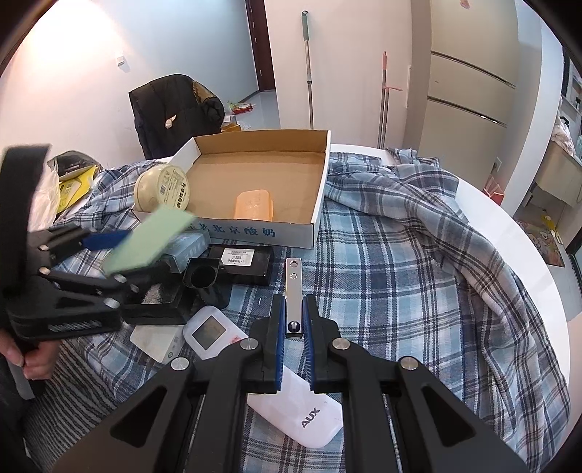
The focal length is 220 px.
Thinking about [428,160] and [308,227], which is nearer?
[308,227]

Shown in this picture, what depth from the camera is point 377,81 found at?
1118 millimetres

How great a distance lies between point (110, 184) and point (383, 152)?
57.4 cm

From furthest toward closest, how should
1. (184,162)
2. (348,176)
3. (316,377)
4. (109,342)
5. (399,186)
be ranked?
(184,162), (348,176), (399,186), (109,342), (316,377)

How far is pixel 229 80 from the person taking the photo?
8.812 ft

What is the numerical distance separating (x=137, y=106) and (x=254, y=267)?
1580mm

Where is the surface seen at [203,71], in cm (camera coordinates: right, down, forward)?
(-111.3, -221.6, 210.0)

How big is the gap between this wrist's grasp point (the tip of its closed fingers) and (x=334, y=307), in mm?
69

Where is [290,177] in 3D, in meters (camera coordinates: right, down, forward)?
(0.001, -0.089, 0.298)

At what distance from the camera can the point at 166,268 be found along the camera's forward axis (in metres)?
0.15

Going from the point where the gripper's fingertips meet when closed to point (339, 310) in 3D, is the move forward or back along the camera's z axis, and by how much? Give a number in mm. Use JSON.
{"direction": "forward", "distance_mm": 54}

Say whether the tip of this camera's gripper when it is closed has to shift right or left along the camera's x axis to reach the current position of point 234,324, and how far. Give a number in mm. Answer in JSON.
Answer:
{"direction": "left", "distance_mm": 45}

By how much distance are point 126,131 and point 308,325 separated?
2.19 m

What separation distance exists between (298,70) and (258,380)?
168.1 centimetres

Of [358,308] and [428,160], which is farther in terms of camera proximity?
[428,160]

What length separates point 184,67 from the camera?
5.786 ft

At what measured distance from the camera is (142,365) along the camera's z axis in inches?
6.06

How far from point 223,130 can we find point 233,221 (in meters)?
2.16

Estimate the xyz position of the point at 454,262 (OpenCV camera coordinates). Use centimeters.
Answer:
(16.9, 2.0, 18.4)

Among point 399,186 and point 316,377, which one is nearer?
point 316,377

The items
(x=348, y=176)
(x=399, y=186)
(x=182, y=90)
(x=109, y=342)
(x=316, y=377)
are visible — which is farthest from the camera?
(x=182, y=90)

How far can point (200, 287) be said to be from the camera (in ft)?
0.53

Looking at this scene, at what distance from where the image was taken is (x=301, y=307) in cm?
12.4

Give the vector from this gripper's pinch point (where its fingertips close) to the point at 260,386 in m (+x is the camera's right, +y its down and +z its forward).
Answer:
(-0.011, 0.012, -0.066)

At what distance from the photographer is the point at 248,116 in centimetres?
265.2

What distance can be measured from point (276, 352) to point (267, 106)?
11.379 ft

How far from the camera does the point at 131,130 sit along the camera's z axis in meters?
1.44
